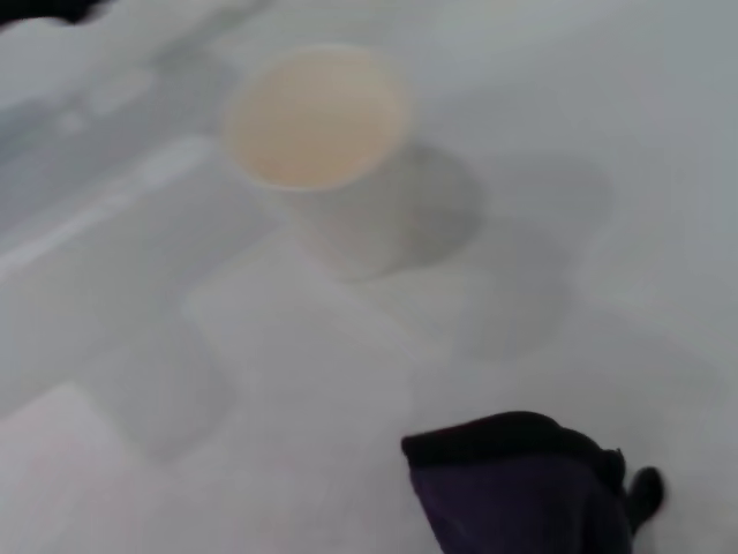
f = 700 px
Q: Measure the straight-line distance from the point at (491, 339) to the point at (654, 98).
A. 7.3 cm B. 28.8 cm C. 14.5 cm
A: C
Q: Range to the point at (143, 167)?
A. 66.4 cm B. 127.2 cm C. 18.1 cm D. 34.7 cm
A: D
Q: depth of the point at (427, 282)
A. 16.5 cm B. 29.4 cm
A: B
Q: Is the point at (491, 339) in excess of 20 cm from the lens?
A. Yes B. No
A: A
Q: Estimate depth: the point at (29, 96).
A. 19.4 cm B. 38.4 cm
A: B
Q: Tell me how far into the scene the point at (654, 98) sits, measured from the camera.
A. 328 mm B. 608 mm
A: A
